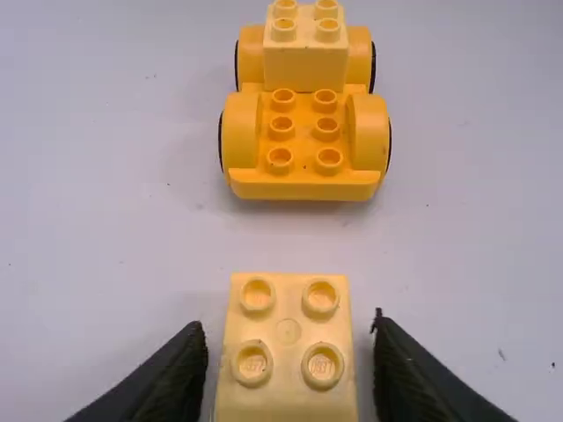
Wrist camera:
end effector lateral offset to the yellow chassis: 0.2 inches right
axial distance tip to the yellow chassis: 1.9 inches
Camera frame vertical offset sign from the gripper's centerline for the yellow chassis: Up
depth of the loose pale block: 3.2 inches
